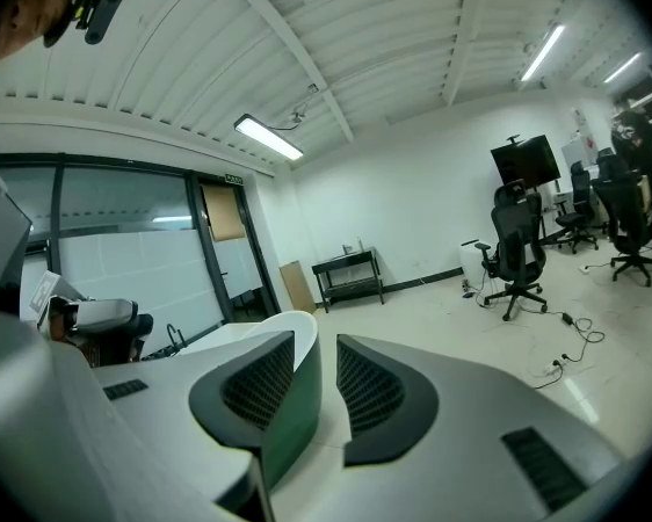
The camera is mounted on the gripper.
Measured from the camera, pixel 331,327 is 2.4 m away.
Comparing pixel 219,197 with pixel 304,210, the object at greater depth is pixel 304,210.
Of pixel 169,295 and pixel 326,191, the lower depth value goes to pixel 169,295.
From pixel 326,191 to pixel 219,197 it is 1.8 m.
